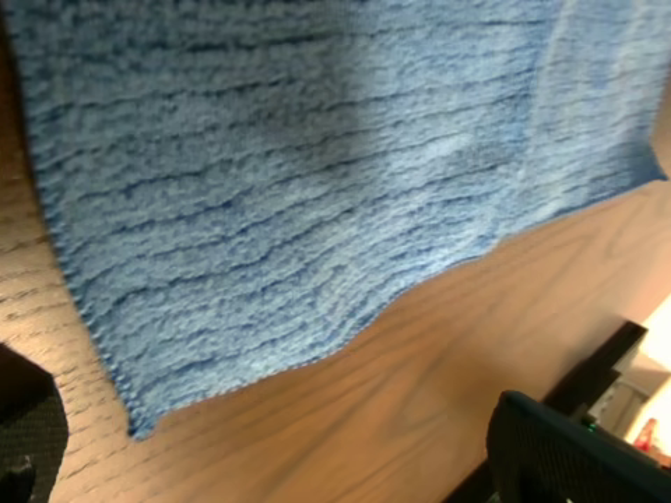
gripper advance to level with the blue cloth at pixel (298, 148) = 3.7 centimeters
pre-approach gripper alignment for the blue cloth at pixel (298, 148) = right: 0.7 centimeters, then up: 4.7 centimeters
